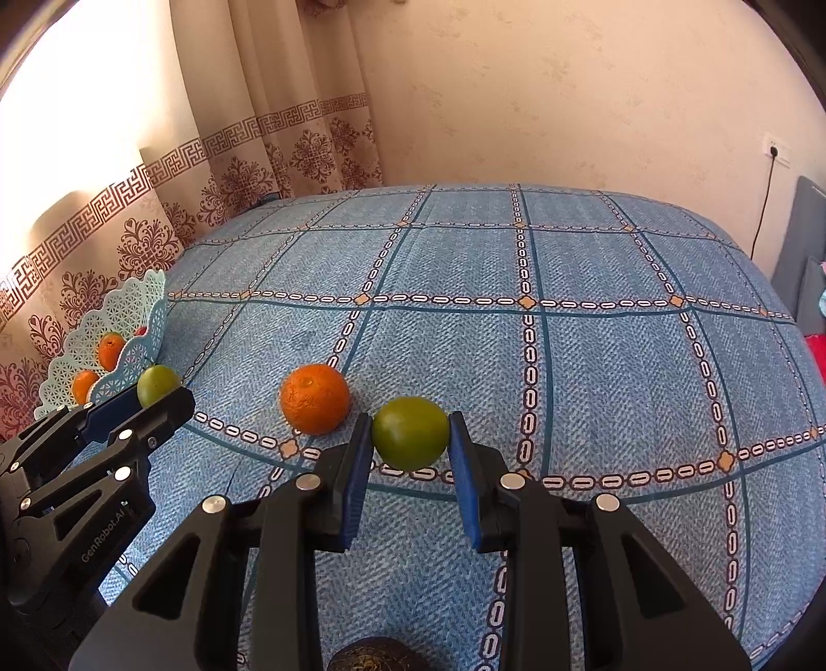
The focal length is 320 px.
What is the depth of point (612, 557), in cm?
4.6
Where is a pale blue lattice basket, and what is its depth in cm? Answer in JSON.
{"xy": [144, 299], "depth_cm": 27.0}
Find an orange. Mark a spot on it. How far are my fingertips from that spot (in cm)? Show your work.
Where the fingertips would meet: pixel (412, 428), depth ≈ 12.9 cm
Orange: pixel (314, 395), depth ≈ 15.6 cm
Forward = object depth - fingertip depth = 15.6 - 12.9 = 2.7 cm
Right of the fingertips ≈ -5.0 cm
Down from the fingertips ≈ -0.9 cm
Total distance = √(forward² + right² + down²) = √(2.7² + (-5.0)² + (-0.9)²) = 5.8 cm
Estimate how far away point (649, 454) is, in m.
0.122
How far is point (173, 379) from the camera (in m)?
0.132
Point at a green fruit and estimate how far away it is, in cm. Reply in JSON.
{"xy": [411, 429], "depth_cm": 11.0}
